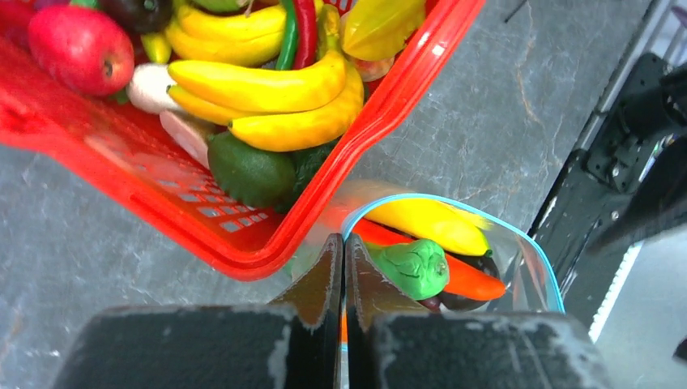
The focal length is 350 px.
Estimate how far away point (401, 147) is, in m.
0.43
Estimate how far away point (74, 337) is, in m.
0.37
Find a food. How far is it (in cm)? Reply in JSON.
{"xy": [79, 44], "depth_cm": 29.7}
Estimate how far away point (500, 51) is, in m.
0.46
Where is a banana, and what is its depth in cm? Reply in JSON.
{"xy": [203, 109], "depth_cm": 29.2}
